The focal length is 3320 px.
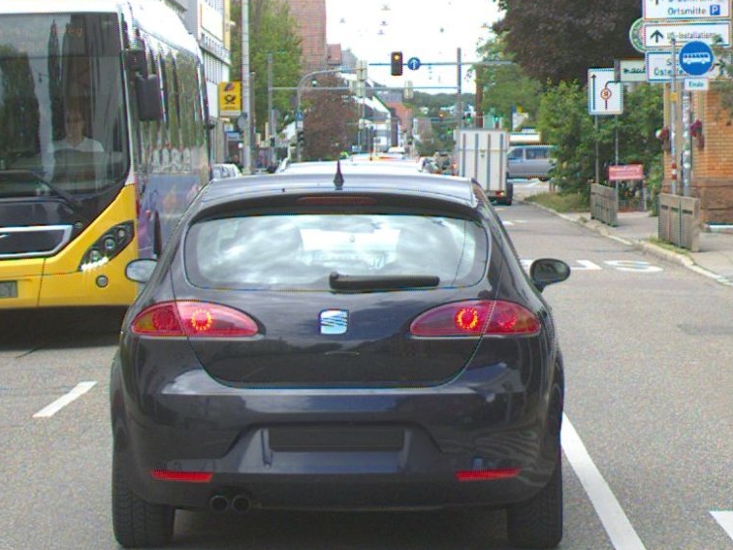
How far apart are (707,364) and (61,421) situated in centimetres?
665

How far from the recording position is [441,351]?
11.9 m

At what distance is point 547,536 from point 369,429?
0.81 m

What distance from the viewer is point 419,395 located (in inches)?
469

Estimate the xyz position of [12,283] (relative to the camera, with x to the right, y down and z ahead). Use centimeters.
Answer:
(-292, 7, 2747)

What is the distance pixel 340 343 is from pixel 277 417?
35 centimetres

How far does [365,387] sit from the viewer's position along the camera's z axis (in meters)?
11.9

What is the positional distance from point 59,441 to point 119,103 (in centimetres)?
1134

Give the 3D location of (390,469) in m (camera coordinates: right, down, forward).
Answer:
(0.08, 0.69, 11.83)

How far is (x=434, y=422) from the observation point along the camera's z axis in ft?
38.8

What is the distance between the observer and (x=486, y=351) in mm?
11899

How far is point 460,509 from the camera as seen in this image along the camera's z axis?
11925mm

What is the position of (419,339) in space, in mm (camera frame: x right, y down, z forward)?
(190, 231, 12019)

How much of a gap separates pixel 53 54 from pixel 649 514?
14286 millimetres

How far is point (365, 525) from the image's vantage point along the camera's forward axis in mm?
12058

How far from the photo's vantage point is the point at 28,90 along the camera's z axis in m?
27.8

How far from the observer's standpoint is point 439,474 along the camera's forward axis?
11.9m
